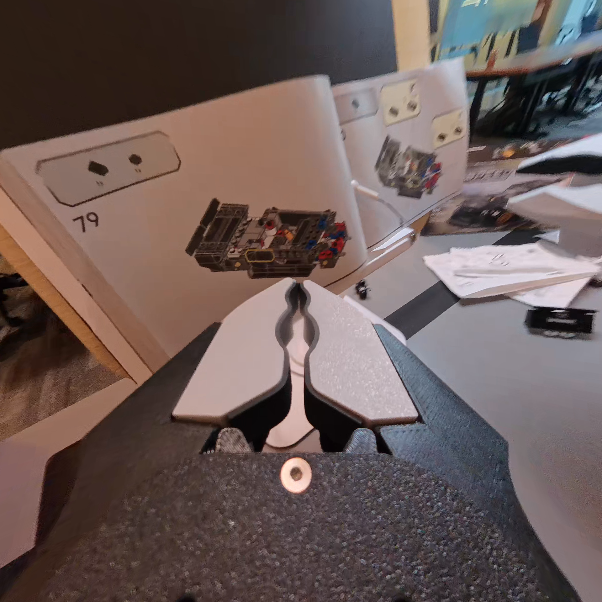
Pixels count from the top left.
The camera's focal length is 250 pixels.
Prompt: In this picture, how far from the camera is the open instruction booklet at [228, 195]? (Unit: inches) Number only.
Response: 5.4

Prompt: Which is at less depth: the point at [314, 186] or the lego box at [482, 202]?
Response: point at [314, 186]

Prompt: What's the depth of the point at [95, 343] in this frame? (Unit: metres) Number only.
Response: 0.143

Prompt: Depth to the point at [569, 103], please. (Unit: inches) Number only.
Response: 130.3

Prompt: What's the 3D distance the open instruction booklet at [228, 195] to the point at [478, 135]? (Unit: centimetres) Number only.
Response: 447.8

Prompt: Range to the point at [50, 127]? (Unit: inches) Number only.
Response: 4.4

